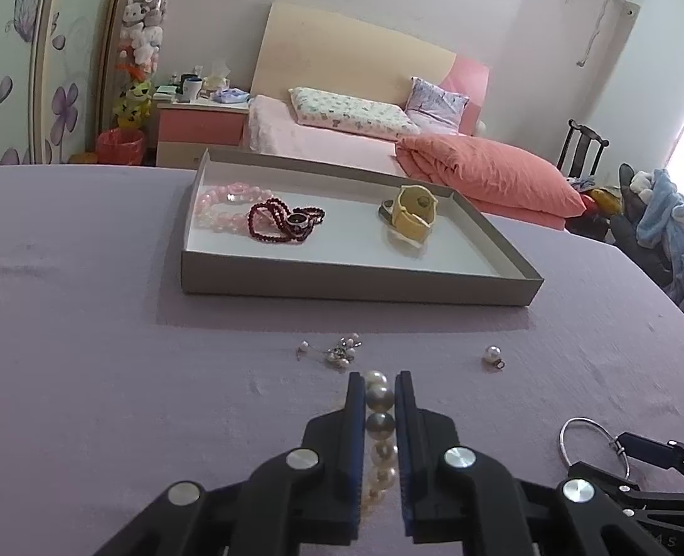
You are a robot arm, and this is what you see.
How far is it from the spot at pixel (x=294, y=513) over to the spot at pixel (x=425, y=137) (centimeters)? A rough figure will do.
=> About 161 cm
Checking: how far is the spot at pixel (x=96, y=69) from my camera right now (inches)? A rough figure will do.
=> About 60 in
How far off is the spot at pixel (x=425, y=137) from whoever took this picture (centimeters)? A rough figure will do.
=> About 150 cm
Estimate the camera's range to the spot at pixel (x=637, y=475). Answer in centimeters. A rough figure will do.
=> About 21 cm
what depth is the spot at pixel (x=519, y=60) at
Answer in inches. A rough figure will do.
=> About 88 in
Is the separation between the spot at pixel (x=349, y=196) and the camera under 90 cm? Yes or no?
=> Yes
